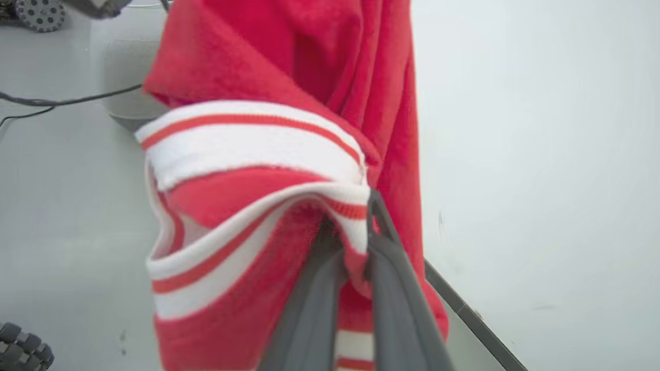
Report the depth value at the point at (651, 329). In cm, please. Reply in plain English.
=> I'd estimate 35.2 cm.
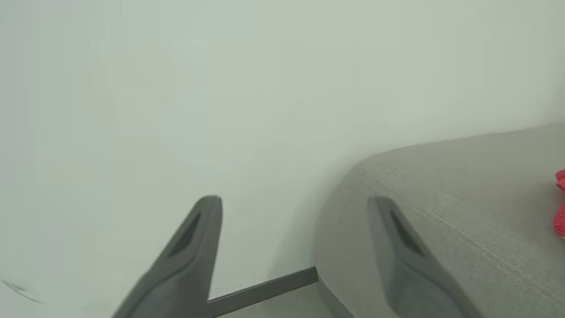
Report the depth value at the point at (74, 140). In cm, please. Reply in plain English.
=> I'd estimate 44.0 cm.
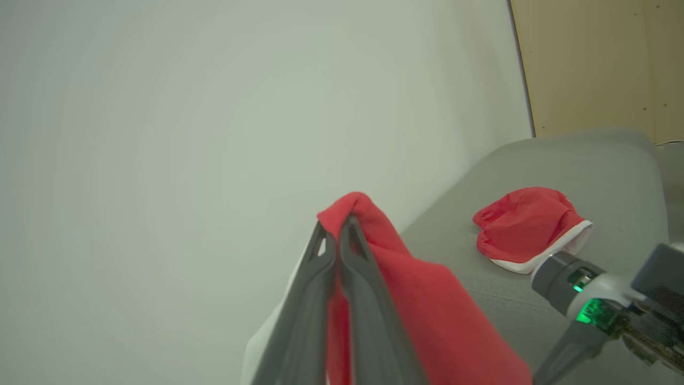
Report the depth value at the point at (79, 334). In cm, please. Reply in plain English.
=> I'd estimate 38.6 cm.
